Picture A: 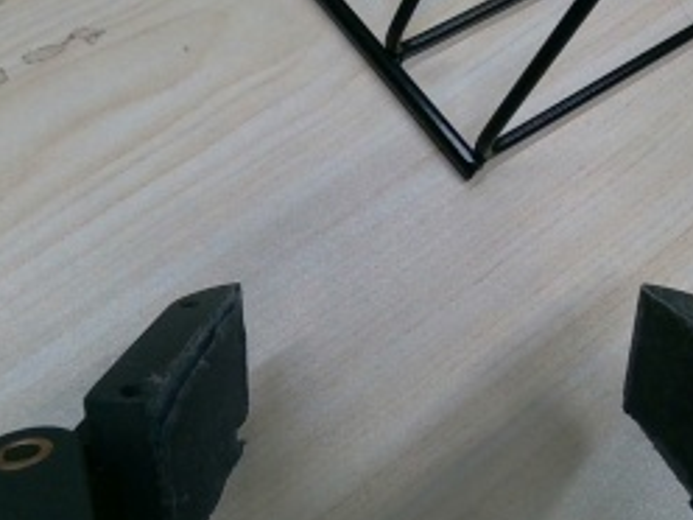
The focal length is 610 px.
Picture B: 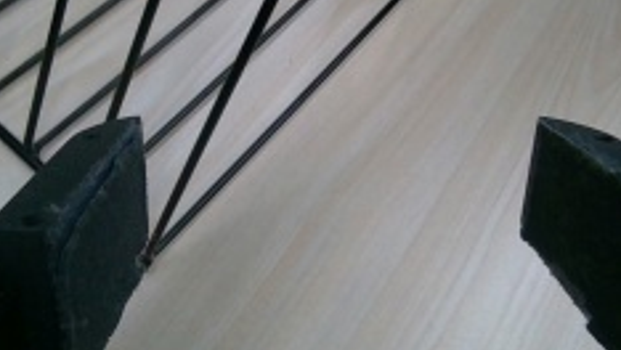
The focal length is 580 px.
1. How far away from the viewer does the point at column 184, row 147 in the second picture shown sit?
23.8 centimetres.
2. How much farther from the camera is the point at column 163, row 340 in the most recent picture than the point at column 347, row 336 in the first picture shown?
9.0 centimetres.
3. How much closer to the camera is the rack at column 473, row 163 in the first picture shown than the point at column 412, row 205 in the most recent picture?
11.6 centimetres.
